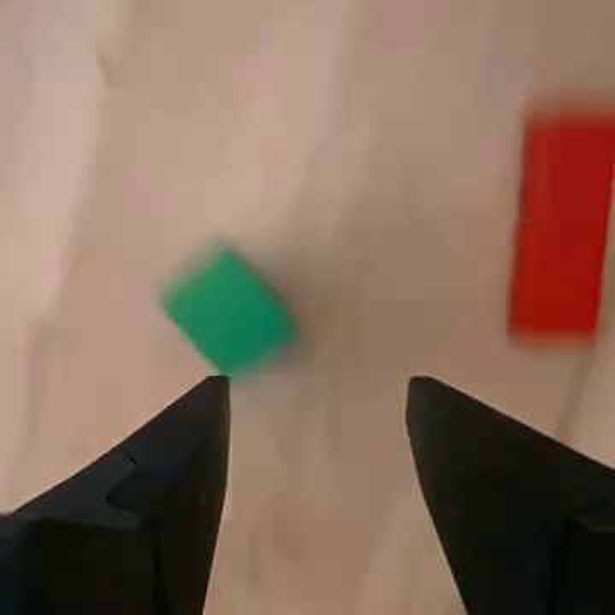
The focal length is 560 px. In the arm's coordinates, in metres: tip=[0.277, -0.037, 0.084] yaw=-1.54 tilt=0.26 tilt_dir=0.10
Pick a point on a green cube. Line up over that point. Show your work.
Green cube: at (228, 308)
Where the gripper would land: (297, 344)
Offset right in the picture ≈ -0.023 m
Offset up in the picture ≈ 0.015 m
Picture right, in the arm's axes = (cos(yaw), sin(yaw)) = (cos(-1.54), sin(-1.54)) = (0.031, -1.000)
Picture up, in the arm's axes = (-sin(yaw), cos(yaw)) = (1.000, 0.031)
Move = offset right × picture right + offset up × picture up = -0.023 × (0.031, -1.000) + 0.015 × (1.000, 0.031) = (0.014, 0.023) m
Target = tip + move = (0.277, -0.037) + (0.014, 0.023) = (0.291, -0.014) m
Length of the move = √(0.014² + 0.023²) = 0.027 m
Lined up before the move (within 0.02 m)? 0.027 ≥ 0.02, so no
